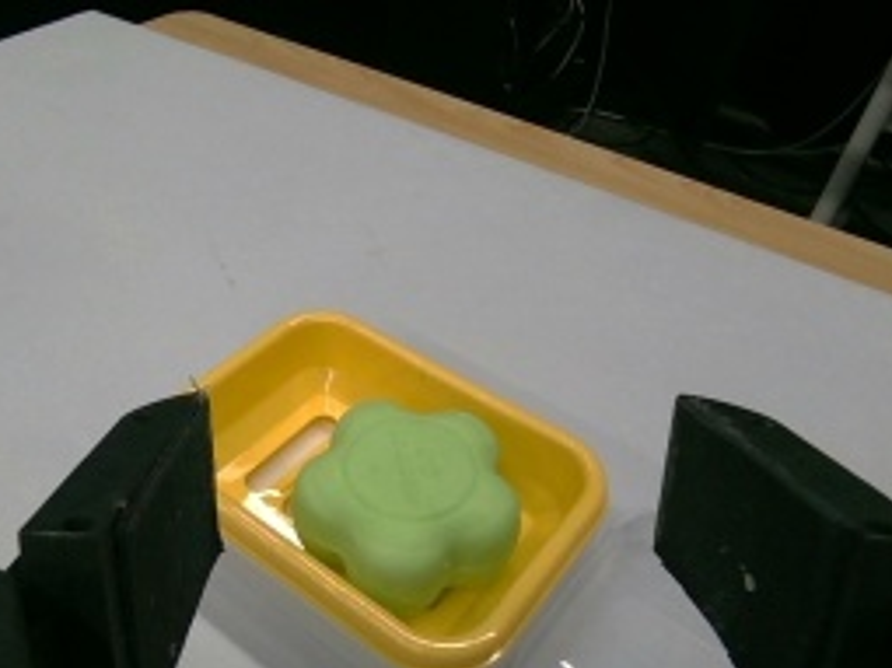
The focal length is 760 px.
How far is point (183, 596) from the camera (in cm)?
8.4
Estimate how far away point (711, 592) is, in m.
0.089
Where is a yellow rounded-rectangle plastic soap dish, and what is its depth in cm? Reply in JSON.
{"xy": [320, 365], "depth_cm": 28.4}
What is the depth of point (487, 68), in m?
1.672
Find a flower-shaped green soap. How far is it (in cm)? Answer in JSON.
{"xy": [404, 498], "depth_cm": 20.8}
